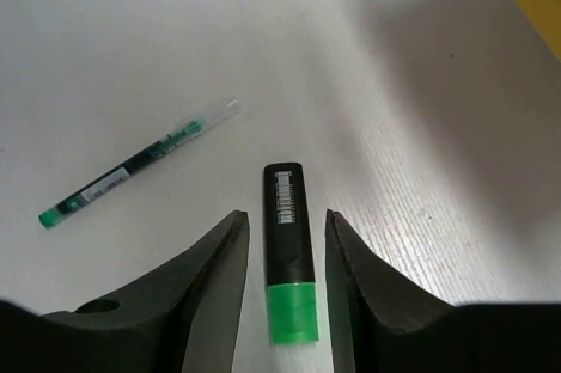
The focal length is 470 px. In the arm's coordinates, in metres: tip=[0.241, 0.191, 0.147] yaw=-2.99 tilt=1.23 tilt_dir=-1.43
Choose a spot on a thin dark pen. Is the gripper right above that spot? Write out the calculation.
Thin dark pen: at (132, 166)
Going straight down, the gripper lands at: (292, 273)
Error right in the picture: about -0.102 m
Error up in the picture: about 0.066 m
Picture right, in the arm's axes = (cos(yaw), sin(yaw)) = (cos(-2.99), sin(-2.99)) = (-0.989, -0.151)
Picture up, in the arm's axes = (-sin(yaw), cos(yaw)) = (0.151, -0.989)
Move = error right * picture right + error up * picture up = -0.102 * (-0.989, -0.151) + 0.066 * (0.151, -0.989) = (0.111, -0.050) m
Goal = tip + move = (0.241, 0.191) + (0.111, -0.050) = (0.352, 0.141) m
Distance to move = sqrt(0.111^2 + (-0.050)^2) = 0.122 m
Lined up (within 0.02 m)? 0.122 >= 0.02, so no
